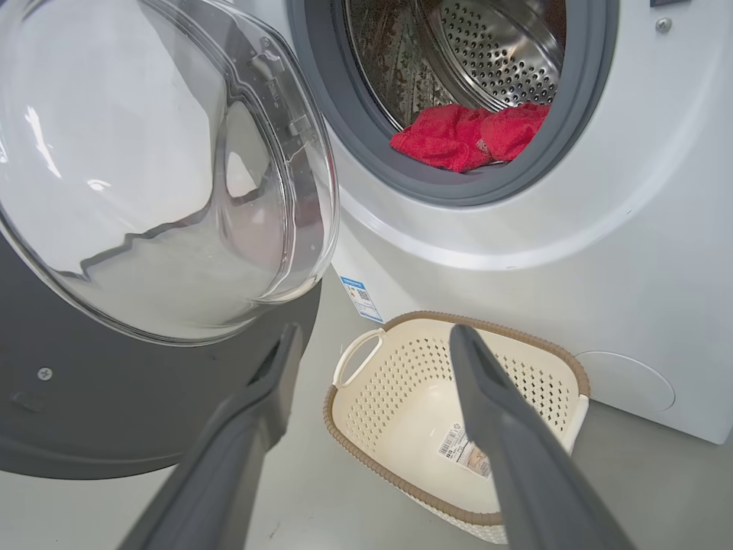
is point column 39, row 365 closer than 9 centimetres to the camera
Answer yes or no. no
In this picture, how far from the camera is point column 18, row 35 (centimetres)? Maybe 20.1 centimetres.
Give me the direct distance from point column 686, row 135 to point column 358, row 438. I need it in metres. The distance is about 0.479 metres.
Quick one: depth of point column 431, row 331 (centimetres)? Roughly 56.7 centimetres.
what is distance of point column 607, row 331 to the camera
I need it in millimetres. It's about 391 millimetres away.
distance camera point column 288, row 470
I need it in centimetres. 60.3 centimetres from the camera.
